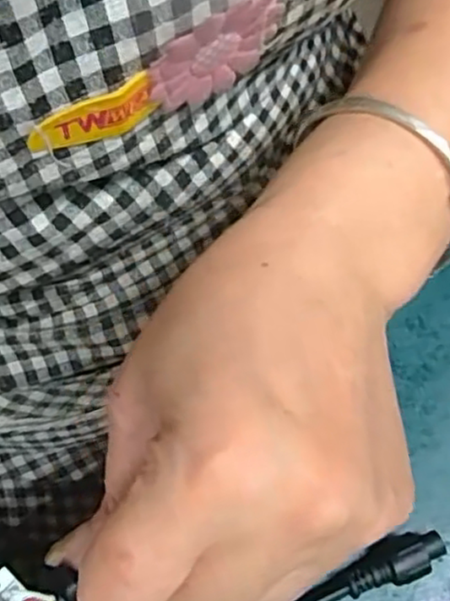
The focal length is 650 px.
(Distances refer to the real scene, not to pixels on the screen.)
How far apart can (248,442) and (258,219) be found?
69mm

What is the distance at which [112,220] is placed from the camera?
0.716ft

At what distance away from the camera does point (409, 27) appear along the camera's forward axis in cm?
22.7

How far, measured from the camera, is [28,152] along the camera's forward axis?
172 millimetres

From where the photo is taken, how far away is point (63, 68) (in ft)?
0.511

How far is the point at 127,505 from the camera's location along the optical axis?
0.141 m

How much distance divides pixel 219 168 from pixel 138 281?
62mm

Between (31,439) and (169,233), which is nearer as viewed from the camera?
(169,233)

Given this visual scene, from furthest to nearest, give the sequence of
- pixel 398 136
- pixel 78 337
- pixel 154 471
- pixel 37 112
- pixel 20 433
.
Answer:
pixel 20 433 > pixel 78 337 > pixel 398 136 > pixel 37 112 > pixel 154 471

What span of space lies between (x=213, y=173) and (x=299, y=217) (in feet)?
0.236

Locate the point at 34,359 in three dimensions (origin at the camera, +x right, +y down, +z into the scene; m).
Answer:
(-0.081, 0.025, 0.273)

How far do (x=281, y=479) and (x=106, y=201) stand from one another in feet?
0.381

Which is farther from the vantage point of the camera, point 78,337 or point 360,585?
point 78,337

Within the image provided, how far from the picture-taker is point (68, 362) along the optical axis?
0.277 m

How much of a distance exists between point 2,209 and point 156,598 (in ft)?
0.396

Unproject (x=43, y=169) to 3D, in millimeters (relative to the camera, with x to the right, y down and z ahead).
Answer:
(-50, -36, 180)

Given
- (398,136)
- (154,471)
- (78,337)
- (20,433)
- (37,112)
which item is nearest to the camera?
(154,471)

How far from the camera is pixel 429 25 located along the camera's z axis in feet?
0.720

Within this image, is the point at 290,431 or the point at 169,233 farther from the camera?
the point at 169,233

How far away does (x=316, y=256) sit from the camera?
174mm

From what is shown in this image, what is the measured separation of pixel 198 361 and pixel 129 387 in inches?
1.22

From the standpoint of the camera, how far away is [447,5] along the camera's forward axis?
22.0 cm

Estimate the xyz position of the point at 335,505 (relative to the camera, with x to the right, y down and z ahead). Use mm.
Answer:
(23, 43, 138)
